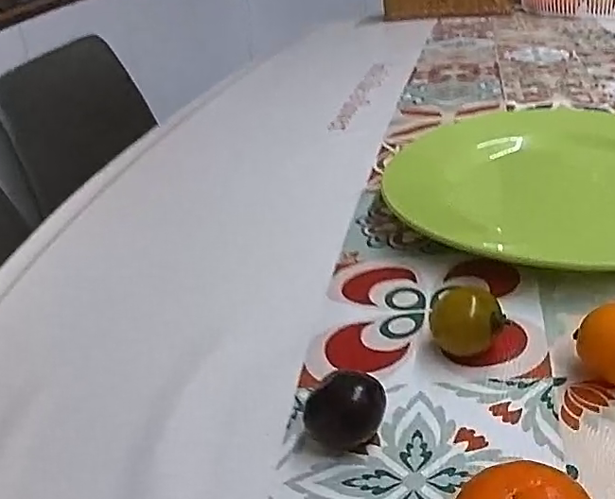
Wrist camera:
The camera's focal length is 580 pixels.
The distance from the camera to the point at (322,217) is 14.2 inches.
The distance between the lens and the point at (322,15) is 81.6 inches.
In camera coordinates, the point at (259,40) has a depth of 84.9 inches.
